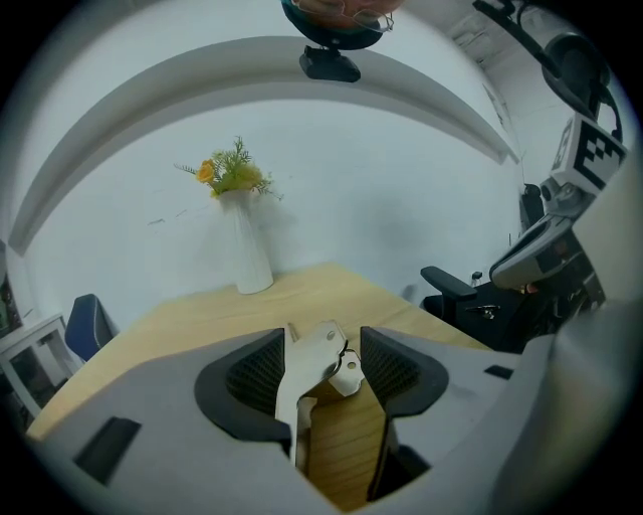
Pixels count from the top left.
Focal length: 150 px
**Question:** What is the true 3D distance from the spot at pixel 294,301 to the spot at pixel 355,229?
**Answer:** about 14 inches

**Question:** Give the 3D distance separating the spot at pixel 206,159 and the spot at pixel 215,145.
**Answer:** about 2 inches

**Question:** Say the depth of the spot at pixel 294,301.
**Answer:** about 11 inches

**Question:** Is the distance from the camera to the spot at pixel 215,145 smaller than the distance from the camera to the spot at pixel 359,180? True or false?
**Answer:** true

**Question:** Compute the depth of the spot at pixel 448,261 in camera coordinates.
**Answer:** about 29 inches

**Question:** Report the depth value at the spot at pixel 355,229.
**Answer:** about 21 inches

